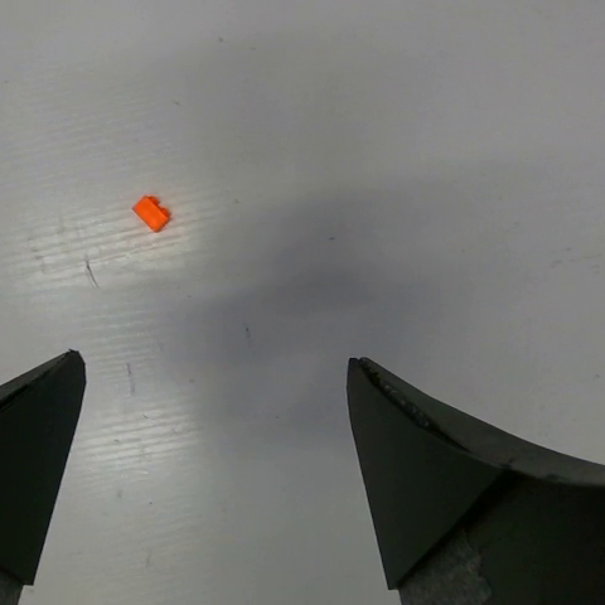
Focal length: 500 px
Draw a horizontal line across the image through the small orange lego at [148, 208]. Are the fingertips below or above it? below
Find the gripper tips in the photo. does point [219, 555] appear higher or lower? lower
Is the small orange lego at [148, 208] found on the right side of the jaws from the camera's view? no
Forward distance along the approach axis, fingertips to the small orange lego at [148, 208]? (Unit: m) approximately 0.106 m
